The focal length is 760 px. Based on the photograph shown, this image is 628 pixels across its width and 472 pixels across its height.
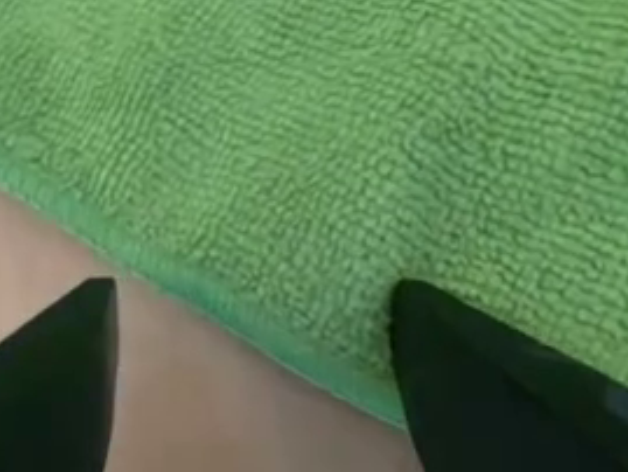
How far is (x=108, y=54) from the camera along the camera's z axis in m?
0.125

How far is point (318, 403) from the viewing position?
0.117 m

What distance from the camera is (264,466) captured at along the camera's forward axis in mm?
116

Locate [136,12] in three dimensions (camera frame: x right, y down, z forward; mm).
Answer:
(-31, -39, 126)

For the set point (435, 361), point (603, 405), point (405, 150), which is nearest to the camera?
point (603, 405)

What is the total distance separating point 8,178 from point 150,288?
0.032 metres

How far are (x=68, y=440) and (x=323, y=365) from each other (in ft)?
0.165

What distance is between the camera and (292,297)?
11.5 cm

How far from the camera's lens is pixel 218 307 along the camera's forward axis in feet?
0.382

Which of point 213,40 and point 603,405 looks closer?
point 603,405

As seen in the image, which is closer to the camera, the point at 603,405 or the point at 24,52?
the point at 603,405

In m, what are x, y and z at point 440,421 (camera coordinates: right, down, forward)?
(0.014, 0.022, 0.094)

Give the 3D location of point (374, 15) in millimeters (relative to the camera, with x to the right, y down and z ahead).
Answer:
(9, -35, 121)

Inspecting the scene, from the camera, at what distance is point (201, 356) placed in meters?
0.119

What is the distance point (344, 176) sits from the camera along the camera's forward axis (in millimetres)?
116

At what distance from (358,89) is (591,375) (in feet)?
0.186

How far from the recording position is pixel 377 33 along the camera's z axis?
0.120 metres

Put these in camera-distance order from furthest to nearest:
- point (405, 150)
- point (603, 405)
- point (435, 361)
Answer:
point (405, 150), point (435, 361), point (603, 405)

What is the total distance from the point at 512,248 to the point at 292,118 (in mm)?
38

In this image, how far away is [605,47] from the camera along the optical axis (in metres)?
0.115

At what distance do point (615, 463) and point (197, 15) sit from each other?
0.092 m
